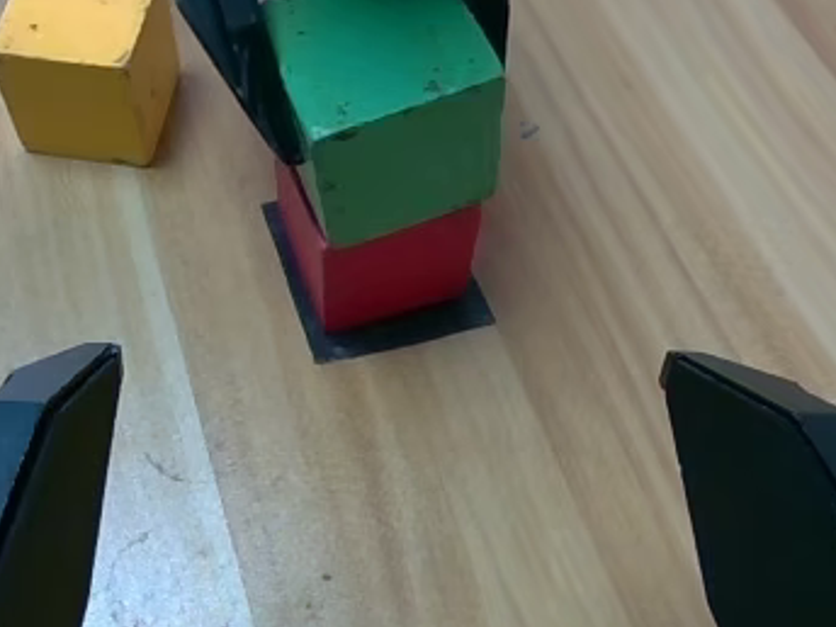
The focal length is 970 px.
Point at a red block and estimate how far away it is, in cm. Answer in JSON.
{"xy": [414, 268], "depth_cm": 23.4}
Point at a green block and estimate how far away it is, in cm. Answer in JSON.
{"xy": [392, 74], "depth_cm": 18.6}
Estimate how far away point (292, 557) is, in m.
0.218
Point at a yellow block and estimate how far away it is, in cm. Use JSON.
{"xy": [86, 61], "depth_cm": 24.5}
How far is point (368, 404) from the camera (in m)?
0.239
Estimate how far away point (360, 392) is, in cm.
24.1
